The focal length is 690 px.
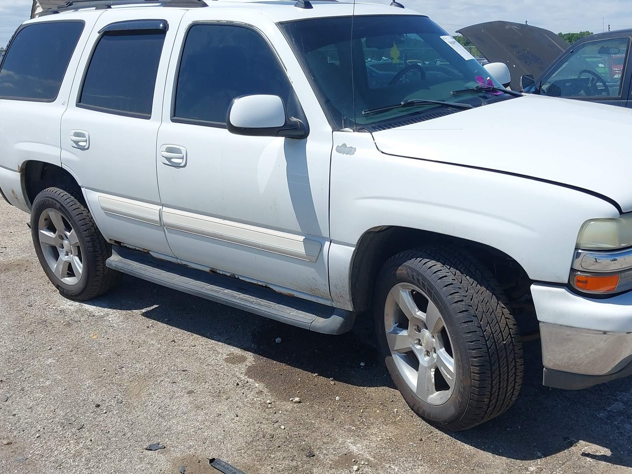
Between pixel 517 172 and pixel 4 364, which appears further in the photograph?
pixel 4 364

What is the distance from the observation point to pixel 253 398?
3.96 m

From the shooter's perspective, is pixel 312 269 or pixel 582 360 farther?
pixel 312 269

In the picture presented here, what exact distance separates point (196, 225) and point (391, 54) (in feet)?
5.14

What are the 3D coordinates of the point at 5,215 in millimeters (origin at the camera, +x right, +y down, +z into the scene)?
(-3768, -263, 8552)

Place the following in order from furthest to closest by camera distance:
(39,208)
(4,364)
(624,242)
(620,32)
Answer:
(620,32) → (39,208) → (4,364) → (624,242)

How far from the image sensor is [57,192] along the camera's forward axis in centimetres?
526

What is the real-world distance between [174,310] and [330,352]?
1.47 metres

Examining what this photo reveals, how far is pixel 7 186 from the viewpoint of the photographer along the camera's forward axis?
577 centimetres

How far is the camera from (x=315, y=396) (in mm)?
3943

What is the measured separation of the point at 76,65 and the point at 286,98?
208 cm

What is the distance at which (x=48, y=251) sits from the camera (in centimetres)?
564

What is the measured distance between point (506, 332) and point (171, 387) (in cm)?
206

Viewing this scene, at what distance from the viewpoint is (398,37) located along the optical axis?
14.1 feet

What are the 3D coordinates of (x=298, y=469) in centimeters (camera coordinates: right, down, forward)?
(-8, 111, 327)

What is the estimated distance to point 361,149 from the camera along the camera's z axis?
3419mm

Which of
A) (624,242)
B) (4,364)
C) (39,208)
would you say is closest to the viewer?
(624,242)

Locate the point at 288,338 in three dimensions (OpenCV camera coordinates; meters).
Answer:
(-0.19, 0.69, 4.70)

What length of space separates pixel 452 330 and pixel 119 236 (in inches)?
107

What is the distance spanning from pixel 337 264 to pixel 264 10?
5.11 ft

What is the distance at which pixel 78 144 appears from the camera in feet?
16.1

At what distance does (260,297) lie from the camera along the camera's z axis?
4173 mm

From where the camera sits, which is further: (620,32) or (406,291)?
(620,32)
